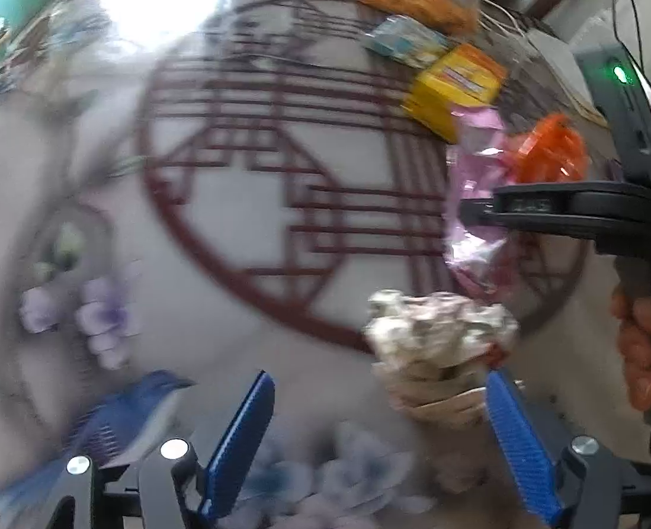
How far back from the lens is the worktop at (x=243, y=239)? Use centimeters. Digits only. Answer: 21
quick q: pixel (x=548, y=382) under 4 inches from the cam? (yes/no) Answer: No.
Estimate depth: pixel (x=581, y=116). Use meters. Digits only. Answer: 0.40
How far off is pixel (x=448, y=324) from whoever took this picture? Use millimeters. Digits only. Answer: 154
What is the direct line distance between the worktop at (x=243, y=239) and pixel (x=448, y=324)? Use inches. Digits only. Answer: 5
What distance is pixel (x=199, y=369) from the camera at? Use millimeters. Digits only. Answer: 176
